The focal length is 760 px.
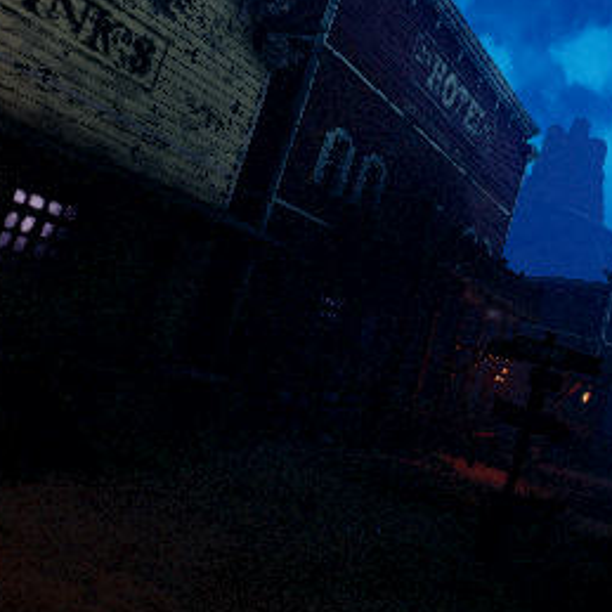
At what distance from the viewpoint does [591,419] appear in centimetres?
3197

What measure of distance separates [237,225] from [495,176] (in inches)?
679

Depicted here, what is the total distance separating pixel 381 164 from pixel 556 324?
16.7 metres

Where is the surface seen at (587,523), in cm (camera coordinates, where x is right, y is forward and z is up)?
(614, 1592, -469)

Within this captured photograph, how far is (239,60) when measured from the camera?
1587cm

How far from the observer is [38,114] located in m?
12.7

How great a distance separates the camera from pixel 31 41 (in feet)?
40.4

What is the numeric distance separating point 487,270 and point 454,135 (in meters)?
5.70

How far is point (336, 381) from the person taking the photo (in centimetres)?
1727

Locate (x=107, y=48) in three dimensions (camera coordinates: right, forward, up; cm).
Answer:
(-321, 1337, 441)

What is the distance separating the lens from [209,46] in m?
15.1

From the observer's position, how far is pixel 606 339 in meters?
31.8

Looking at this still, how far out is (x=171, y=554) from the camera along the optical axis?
826cm

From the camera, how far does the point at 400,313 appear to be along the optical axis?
24.9 meters

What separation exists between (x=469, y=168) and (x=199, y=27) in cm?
1420

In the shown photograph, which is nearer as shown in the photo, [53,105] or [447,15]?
[53,105]

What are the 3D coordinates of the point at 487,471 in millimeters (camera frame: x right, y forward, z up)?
(4930, 19901, -4343)

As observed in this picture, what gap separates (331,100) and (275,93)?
1453 millimetres

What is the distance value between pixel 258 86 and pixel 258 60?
55cm
